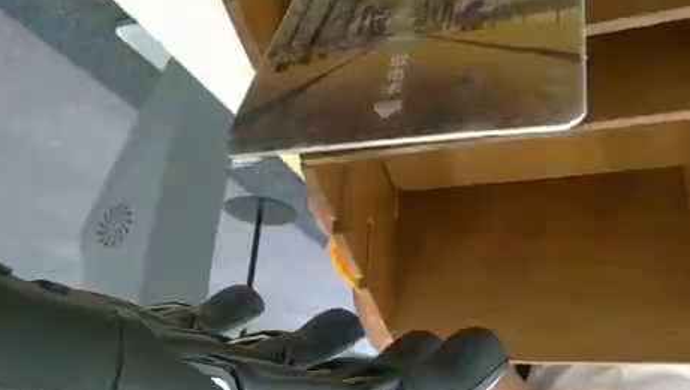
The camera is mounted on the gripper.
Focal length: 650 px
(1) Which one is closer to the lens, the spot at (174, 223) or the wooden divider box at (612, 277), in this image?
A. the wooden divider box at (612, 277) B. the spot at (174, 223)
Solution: A
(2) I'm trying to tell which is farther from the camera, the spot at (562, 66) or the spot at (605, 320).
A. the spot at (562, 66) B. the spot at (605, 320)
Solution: B
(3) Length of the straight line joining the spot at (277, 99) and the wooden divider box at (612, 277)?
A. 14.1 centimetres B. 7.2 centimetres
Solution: A
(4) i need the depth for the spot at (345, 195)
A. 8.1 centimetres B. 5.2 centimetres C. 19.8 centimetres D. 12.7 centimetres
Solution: C
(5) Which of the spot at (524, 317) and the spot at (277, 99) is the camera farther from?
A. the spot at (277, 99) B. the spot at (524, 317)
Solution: B
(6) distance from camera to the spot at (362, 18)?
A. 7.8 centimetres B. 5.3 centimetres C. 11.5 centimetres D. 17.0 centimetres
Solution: C
